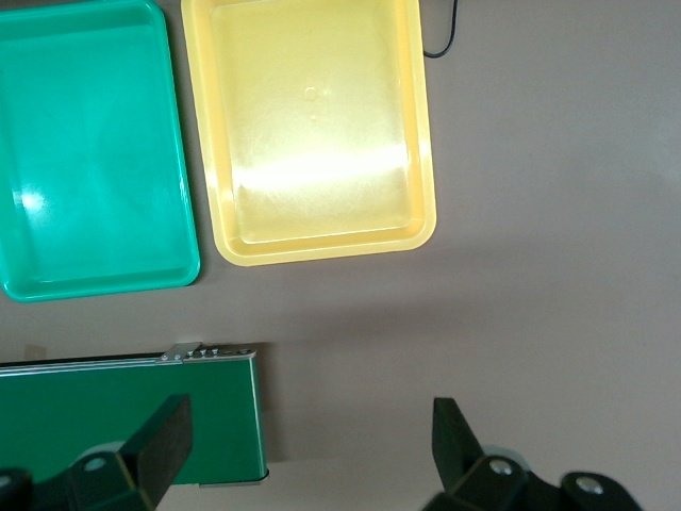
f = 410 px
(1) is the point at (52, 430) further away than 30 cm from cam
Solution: Yes
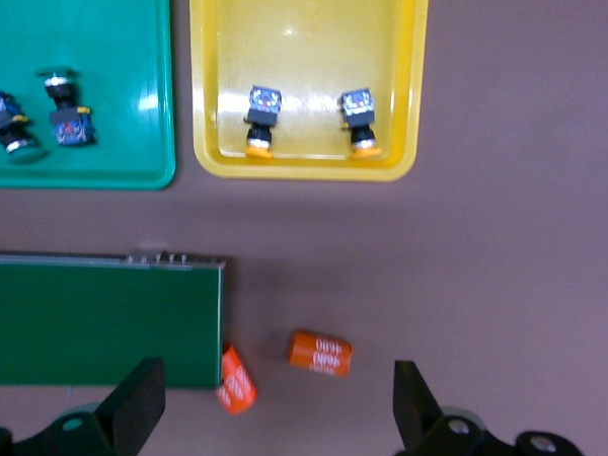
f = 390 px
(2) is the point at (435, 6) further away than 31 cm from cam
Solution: Yes
